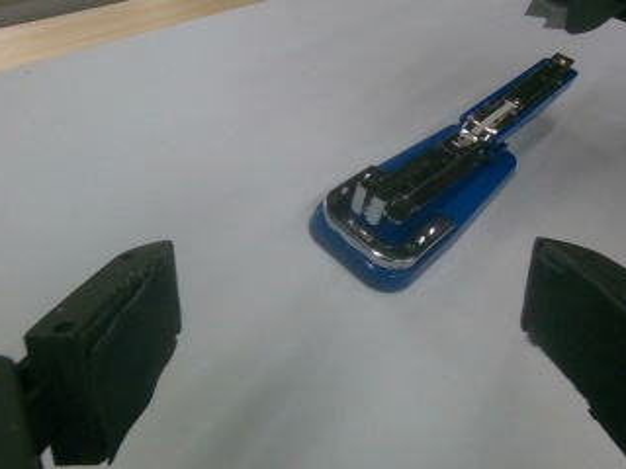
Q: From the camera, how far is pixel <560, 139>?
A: About 29.2 centimetres from the camera.
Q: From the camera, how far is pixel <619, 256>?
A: About 22.7 centimetres from the camera.
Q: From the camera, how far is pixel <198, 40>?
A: About 32.0 centimetres from the camera.
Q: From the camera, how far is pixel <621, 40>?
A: About 42.1 centimetres from the camera.
